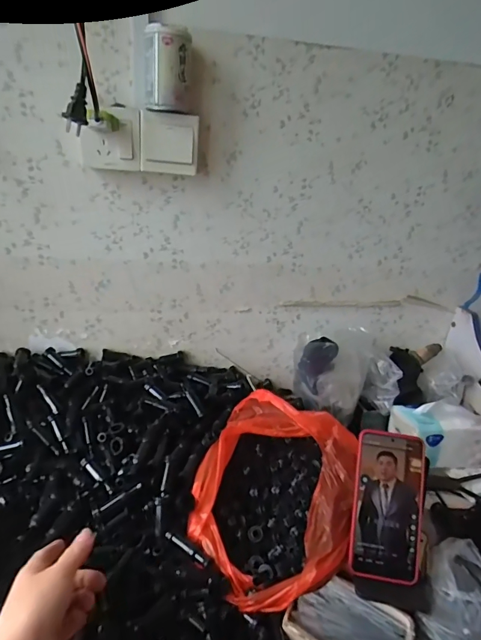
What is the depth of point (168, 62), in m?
0.538
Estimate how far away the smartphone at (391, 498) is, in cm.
47.0
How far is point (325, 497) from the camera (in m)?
0.444
